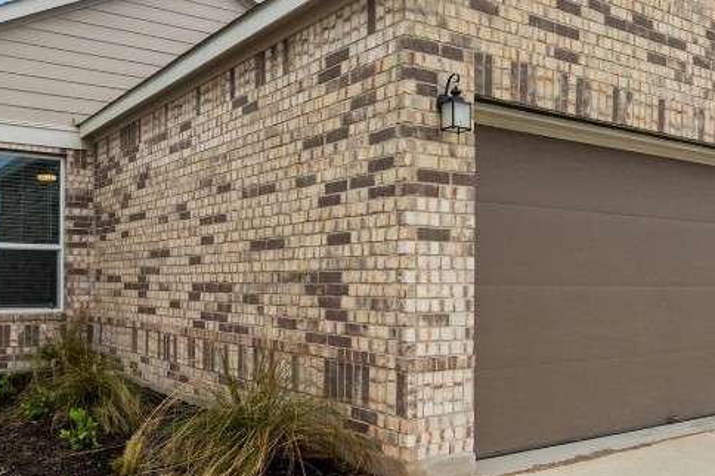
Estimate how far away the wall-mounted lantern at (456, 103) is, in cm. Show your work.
Endpoints: (454, 74), (454, 133)
Real size ≈ 37.1 cm
Size in pixels = 133 − 74 = 59 px
Focal length ≈ 730 px
Depth = focal length × real size ÷ size in pixels = 730 × 37.1 ÷ 59 = 459.0 cm
